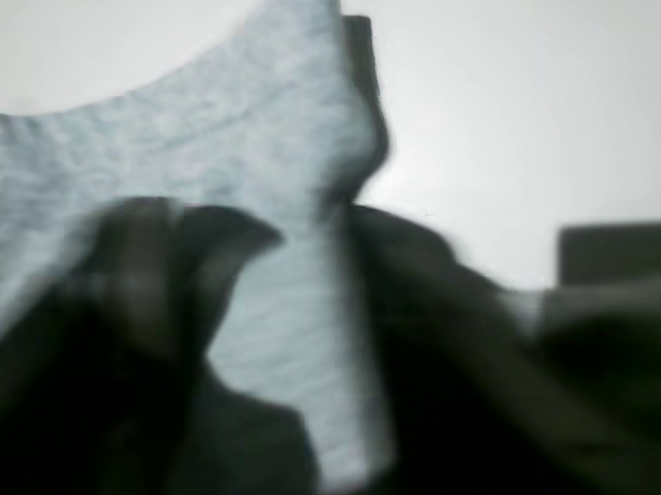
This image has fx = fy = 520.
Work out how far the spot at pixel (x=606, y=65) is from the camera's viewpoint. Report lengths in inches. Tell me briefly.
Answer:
4.1 in from the camera.
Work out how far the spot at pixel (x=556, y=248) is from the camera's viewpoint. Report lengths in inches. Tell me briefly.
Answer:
4.2 in from the camera.
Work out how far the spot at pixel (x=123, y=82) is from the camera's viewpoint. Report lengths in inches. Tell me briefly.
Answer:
5.3 in from the camera.
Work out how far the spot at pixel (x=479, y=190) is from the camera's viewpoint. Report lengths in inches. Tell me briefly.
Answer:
4.4 in from the camera.
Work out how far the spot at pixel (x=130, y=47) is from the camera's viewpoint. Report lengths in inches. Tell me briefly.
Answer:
5.4 in from the camera.
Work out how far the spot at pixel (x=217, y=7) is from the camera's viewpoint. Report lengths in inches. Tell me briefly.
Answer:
5.0 in from the camera.
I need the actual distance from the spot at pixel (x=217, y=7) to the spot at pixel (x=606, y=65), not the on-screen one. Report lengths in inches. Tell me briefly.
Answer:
3.4 in
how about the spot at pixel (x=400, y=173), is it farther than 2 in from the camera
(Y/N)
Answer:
Y
